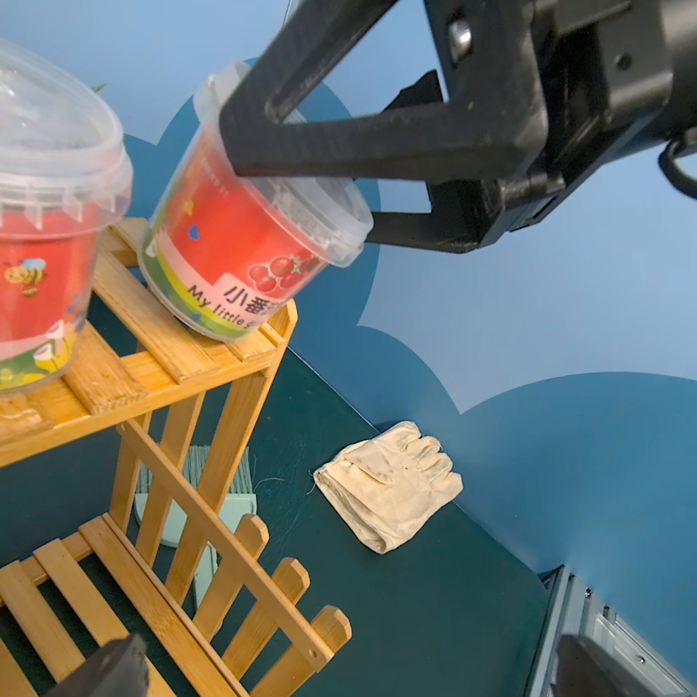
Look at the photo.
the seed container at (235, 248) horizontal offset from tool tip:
1.5 in left
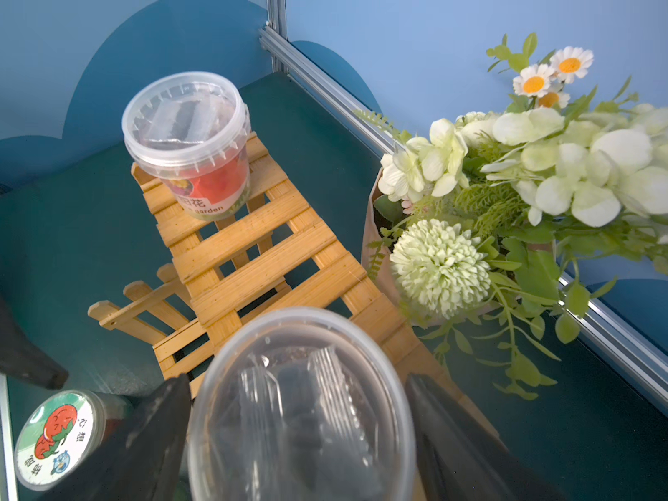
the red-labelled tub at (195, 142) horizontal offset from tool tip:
2.1 in left
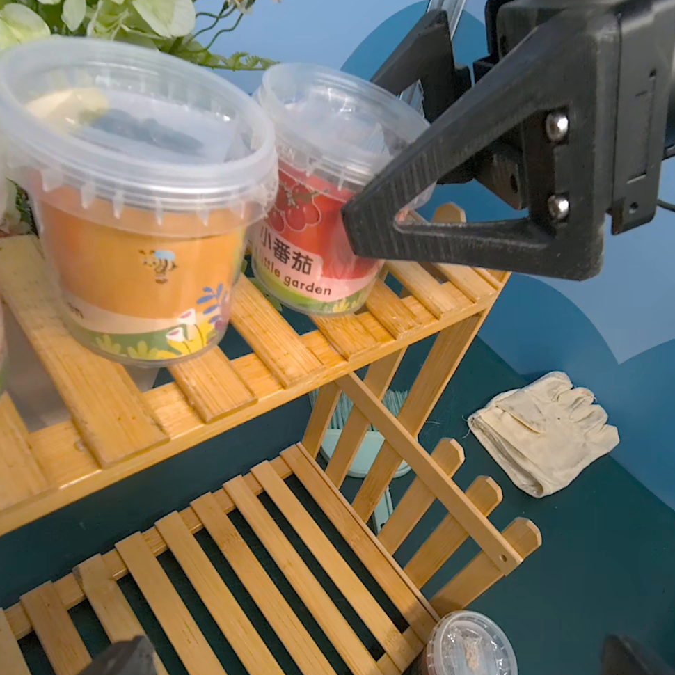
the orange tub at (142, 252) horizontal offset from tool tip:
2.3 in left
